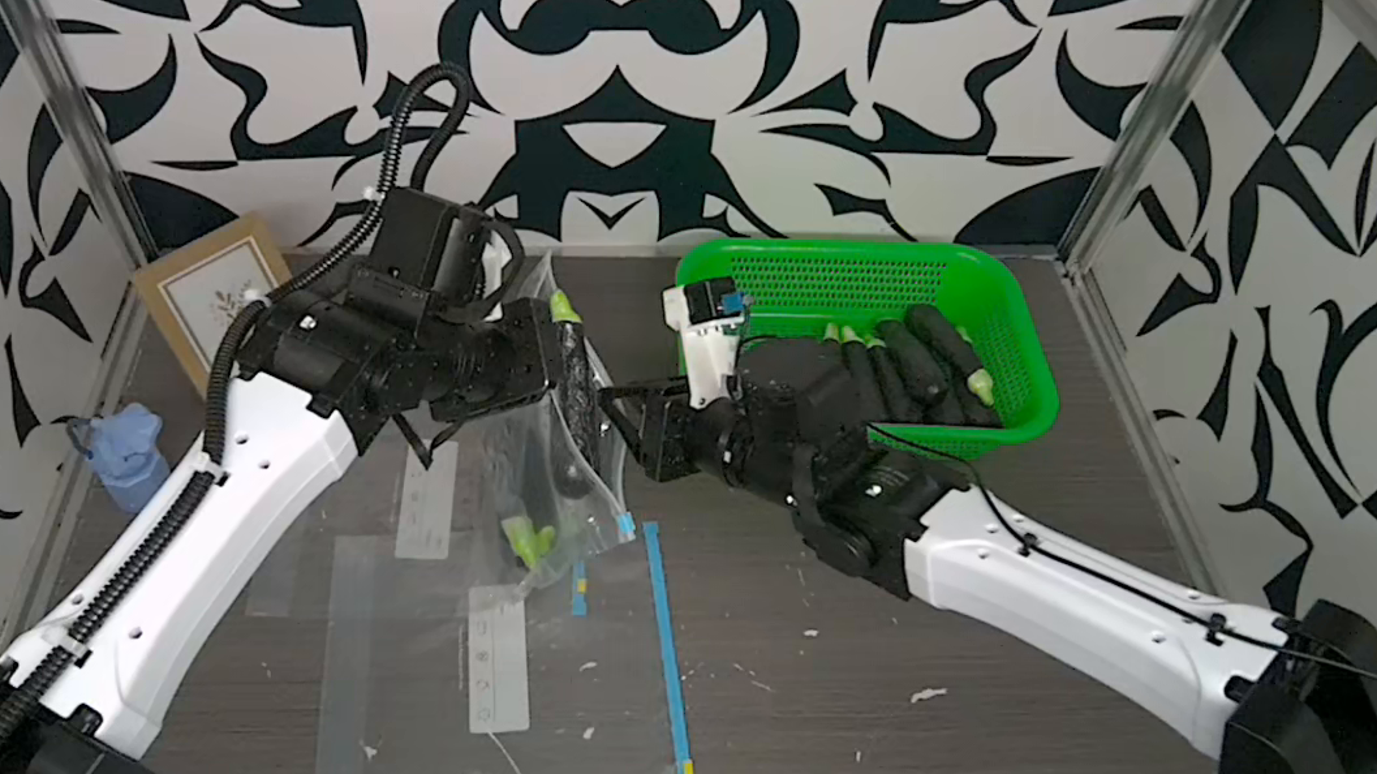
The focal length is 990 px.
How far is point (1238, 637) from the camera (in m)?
0.47
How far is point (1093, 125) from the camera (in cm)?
113.1
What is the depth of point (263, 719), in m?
0.88
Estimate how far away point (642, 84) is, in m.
1.09
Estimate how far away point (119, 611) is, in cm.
43.5
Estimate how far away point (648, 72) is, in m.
1.08
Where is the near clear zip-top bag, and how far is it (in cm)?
(455, 674), 89.7 cm
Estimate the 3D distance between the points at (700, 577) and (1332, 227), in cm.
64.0
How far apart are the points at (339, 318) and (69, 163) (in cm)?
75.5
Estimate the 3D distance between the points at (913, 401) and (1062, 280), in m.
0.35
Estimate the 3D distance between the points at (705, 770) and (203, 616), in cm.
53.8
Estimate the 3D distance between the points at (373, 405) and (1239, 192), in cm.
92.3
